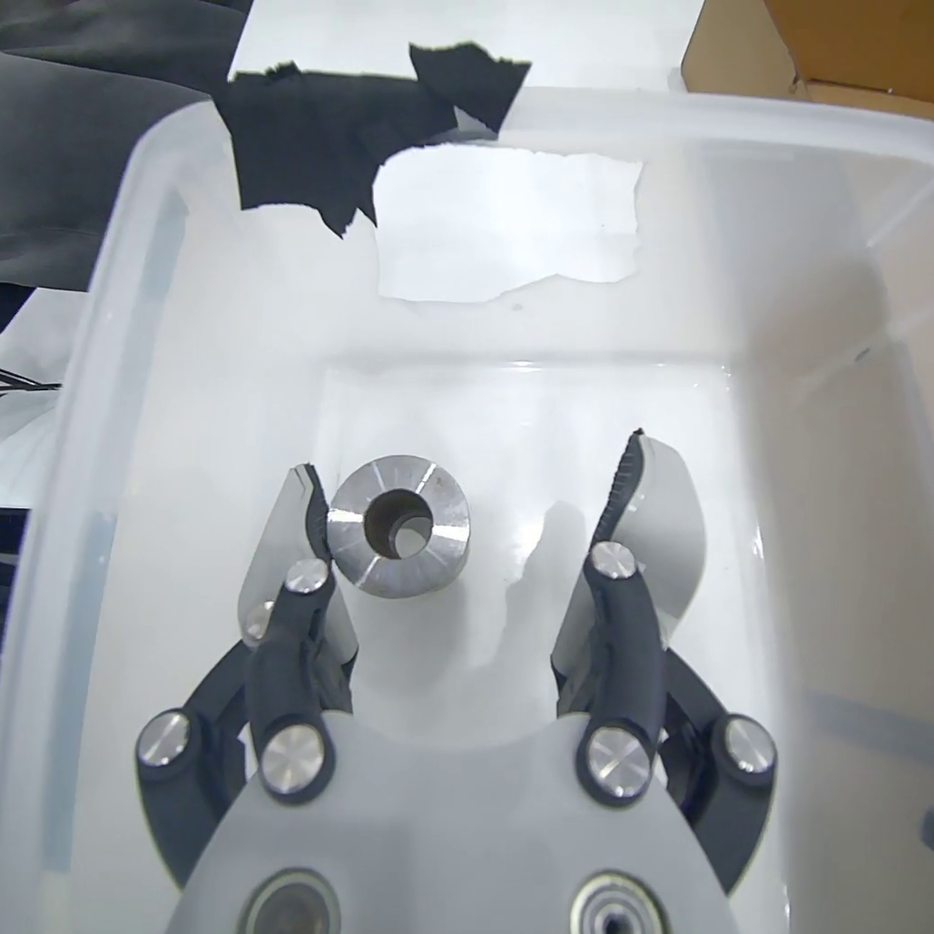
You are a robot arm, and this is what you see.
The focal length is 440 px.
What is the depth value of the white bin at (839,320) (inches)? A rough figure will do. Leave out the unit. 5
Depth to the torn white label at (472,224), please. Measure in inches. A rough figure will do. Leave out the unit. 5
